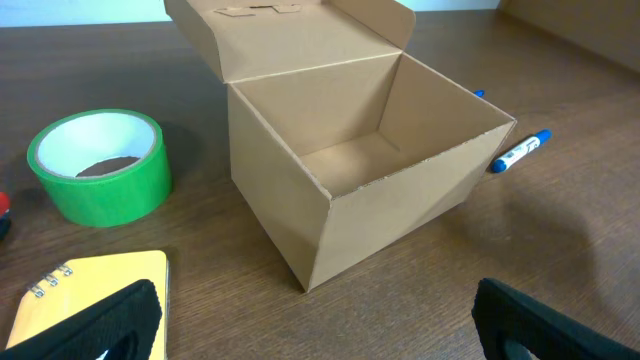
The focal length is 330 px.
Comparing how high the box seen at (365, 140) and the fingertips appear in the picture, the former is higher.
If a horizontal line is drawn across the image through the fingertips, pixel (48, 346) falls below it.
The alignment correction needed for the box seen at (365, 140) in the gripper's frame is 52 millimeters to the right and 51 millimeters down.
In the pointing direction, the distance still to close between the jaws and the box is 286 millimeters.
